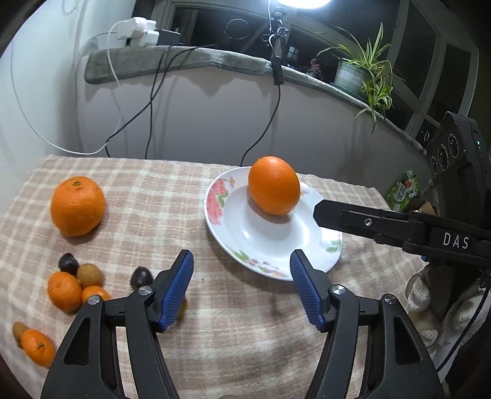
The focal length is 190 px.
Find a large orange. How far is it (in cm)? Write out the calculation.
Location: (273, 182)
Endpoints: (253, 164), (294, 206)
Size in the image = sqrt((294 - 253)^2 + (206 - 164)^2) = 59 px
True size ≈ 7.3 cm
Depth = focal length * true size / size in the image = 190 * 7.3 / 59 = 23.5 cm
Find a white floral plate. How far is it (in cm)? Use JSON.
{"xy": [261, 241], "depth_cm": 22.1}
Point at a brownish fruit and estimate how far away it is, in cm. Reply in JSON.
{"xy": [89, 275], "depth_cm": 12.3}
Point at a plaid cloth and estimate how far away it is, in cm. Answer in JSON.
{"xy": [244, 340], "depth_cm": 13.6}
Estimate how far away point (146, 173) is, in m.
0.26
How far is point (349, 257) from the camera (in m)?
0.24
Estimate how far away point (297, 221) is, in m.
0.26
